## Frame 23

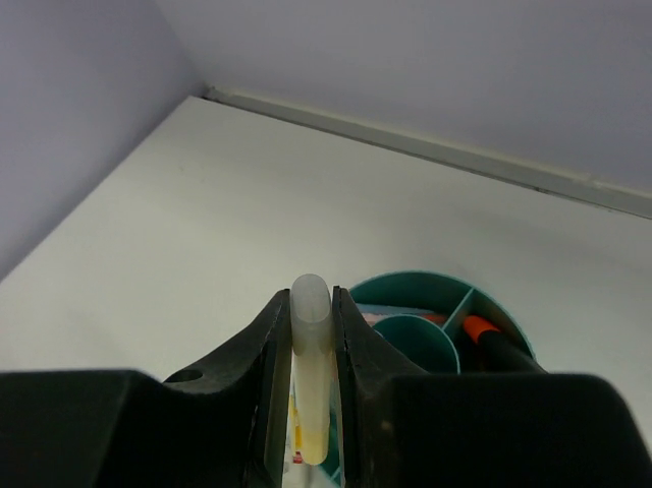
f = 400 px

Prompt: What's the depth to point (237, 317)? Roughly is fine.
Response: 414 mm

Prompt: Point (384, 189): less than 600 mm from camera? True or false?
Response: true

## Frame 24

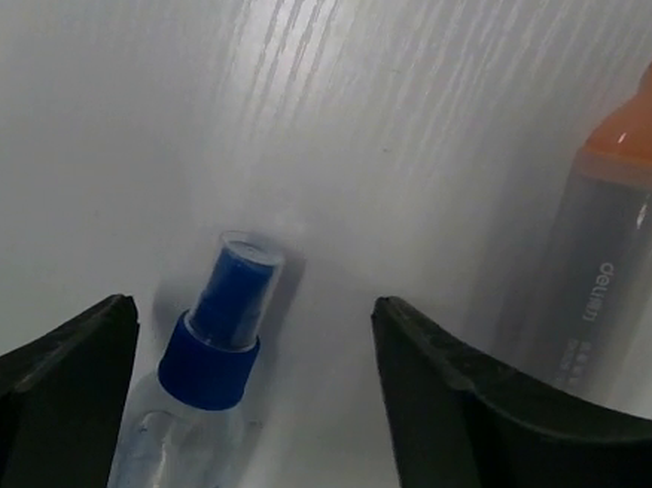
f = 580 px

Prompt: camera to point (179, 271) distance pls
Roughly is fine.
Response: 155 mm

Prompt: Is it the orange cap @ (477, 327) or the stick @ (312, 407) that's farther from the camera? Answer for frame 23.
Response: the orange cap

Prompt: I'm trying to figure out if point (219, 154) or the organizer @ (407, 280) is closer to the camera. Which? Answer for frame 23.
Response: the organizer @ (407, 280)

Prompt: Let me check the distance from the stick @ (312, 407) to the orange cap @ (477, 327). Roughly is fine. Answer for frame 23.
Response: 126 mm

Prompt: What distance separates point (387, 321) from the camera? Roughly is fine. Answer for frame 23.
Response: 240 mm

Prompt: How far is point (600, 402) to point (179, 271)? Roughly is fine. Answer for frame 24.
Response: 112 mm

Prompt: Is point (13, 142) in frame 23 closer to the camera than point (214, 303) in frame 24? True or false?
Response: false

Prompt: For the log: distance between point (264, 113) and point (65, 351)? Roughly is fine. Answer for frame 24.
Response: 73 mm

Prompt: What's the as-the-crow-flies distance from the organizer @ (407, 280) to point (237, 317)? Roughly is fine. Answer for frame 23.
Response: 205 mm

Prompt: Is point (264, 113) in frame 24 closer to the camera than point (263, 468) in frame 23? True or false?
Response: false

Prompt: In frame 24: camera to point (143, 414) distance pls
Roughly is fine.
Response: 141 mm

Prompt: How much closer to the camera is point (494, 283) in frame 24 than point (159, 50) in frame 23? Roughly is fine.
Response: 503 mm

